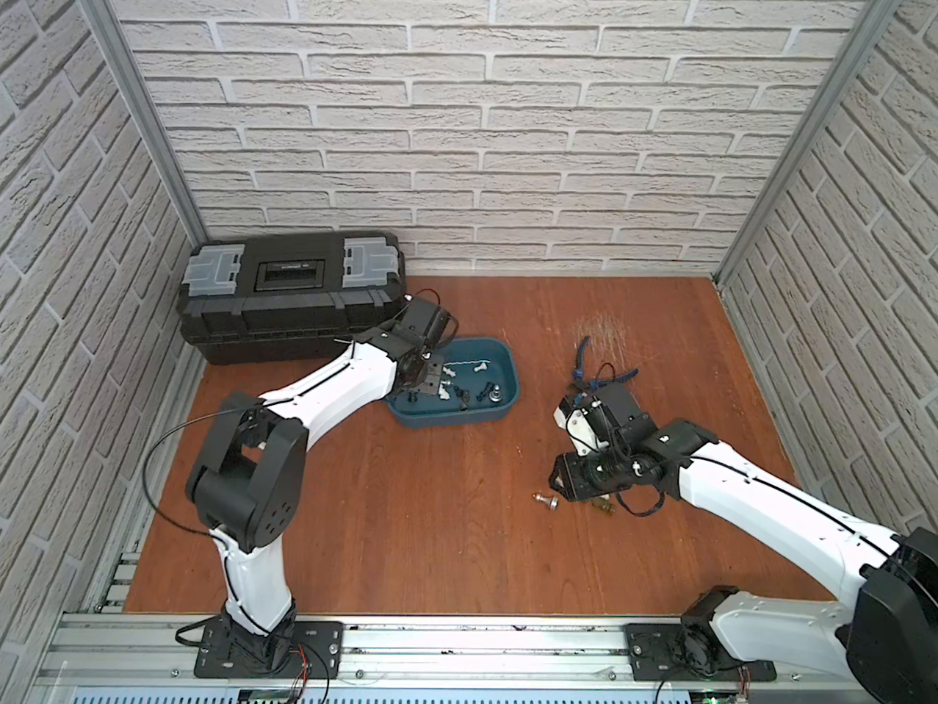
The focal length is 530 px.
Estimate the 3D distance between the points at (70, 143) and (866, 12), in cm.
121.5
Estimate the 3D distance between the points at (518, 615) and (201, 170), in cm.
98.8
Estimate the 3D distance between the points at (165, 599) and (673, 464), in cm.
75.3
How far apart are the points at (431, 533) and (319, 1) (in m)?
0.856
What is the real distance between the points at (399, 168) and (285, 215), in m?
0.280
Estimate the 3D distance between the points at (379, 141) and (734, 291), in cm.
88.0
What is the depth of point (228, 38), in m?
0.869
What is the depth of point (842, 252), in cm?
90.1
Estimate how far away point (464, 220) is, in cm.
115.8
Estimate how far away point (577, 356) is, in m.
1.084
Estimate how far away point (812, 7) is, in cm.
83.1
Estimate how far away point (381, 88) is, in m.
0.933
